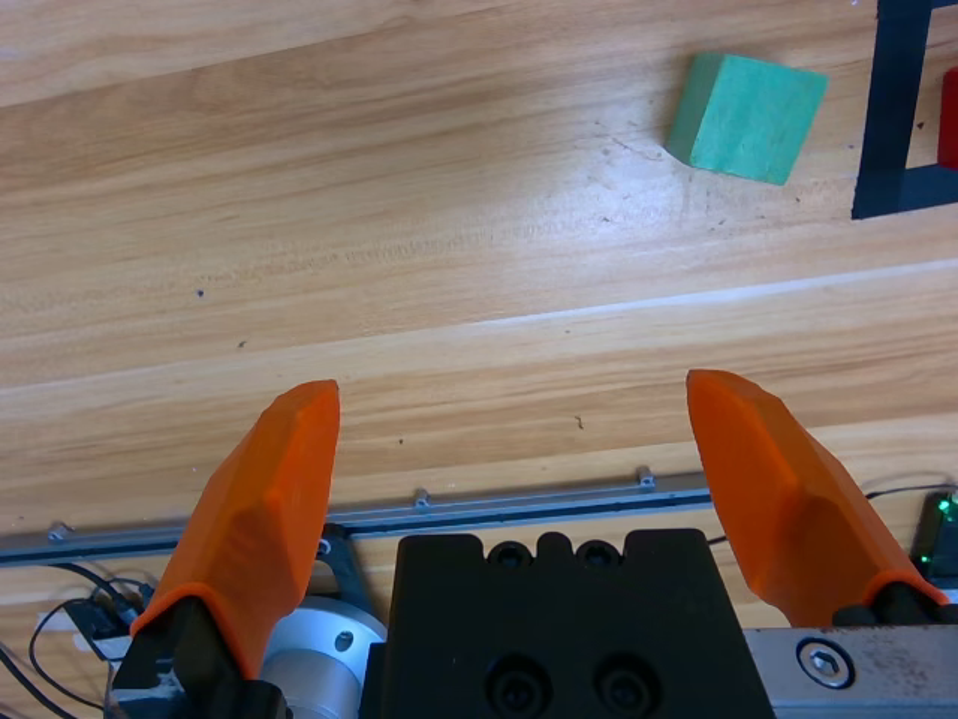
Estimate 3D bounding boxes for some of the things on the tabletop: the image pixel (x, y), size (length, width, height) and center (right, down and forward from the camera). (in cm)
- green wooden cube: [740, 116]; [4.3, 3.9, 4.1]; [10.3, -9.9, 23.8] cm

